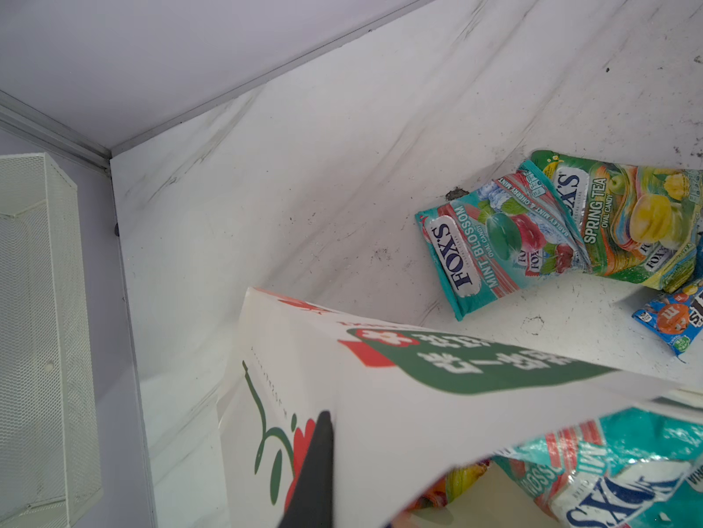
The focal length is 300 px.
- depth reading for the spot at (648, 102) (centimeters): 37.1
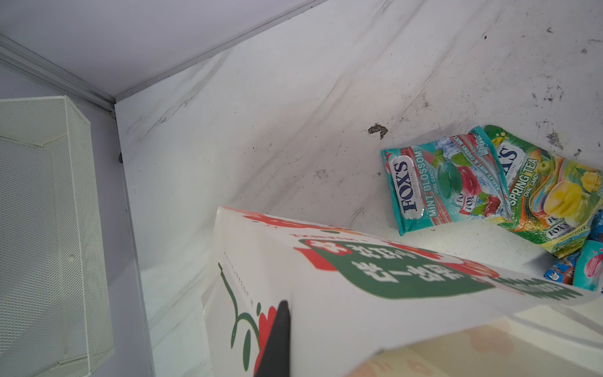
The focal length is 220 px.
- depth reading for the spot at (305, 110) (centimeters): 42.6
